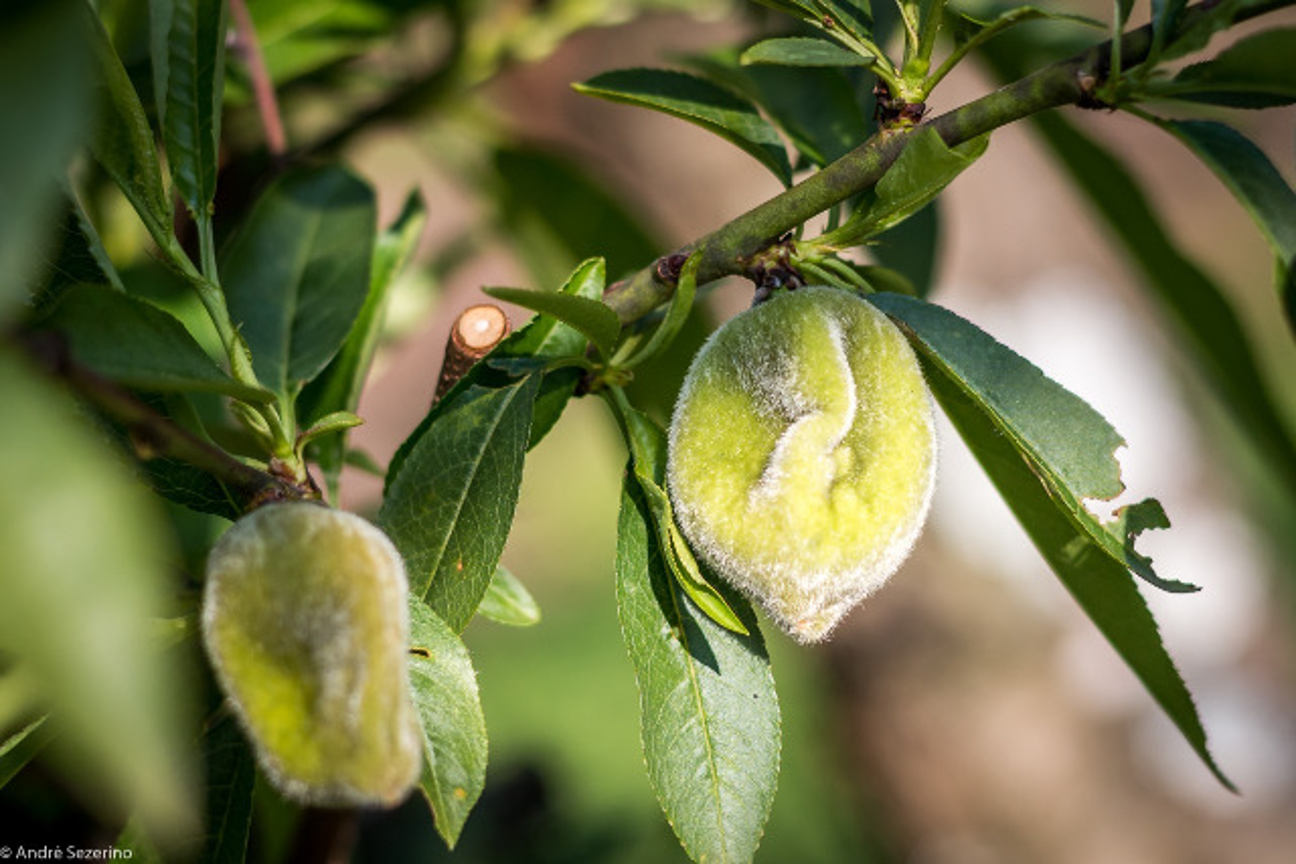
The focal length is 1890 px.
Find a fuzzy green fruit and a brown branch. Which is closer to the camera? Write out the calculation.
Fuzzy green fruit: at (804, 454), depth ~ 23.8 cm
Brown branch: at (158, 429), depth ~ 21.0 cm
Depths: 21.0 < 23.8
Closer: brown branch
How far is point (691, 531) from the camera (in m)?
0.242
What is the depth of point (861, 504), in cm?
23.9
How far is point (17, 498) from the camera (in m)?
0.158
